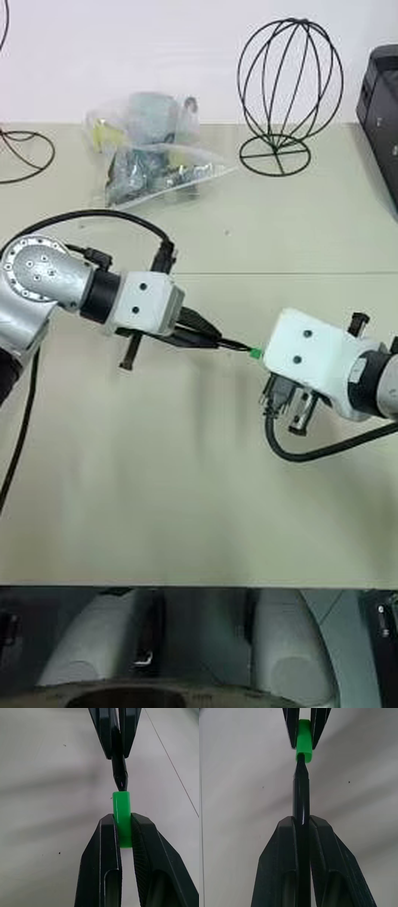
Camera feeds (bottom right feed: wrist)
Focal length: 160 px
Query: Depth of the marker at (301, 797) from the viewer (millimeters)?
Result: 96 mm
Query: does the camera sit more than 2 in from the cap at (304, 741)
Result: yes
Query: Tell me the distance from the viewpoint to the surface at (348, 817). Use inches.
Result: 6.4 in
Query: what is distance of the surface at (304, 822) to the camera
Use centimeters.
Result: 9.1 cm
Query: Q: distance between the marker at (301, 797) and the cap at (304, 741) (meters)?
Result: 0.038 m
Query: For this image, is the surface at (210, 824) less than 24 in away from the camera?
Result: yes
